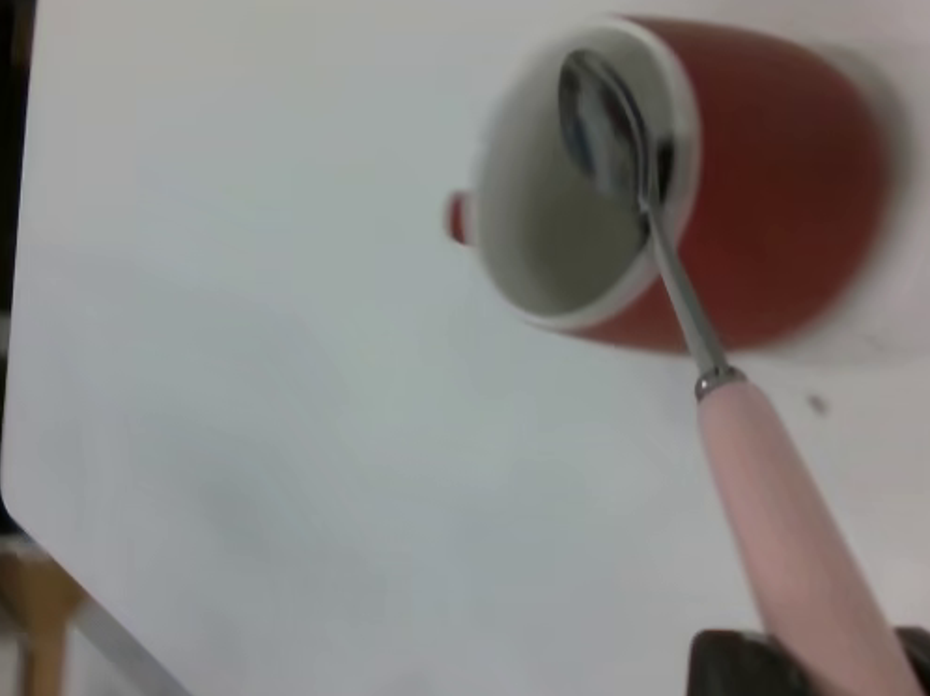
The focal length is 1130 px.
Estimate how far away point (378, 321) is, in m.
0.50
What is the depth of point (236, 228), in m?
0.59
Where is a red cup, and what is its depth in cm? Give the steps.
Pixel: (775, 174)
Endpoints: (641, 346), (702, 25)
Size in the image = √((702 - 641)² + (346 - 25)²) = 327 px
Physical size ≈ 8.1 cm
Distance = focal length × physical size / size in the image = 1130 × 8.1 / 327 = 28.0 cm
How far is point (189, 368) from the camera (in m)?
0.64
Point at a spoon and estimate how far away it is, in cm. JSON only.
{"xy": [813, 598], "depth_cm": 11.5}
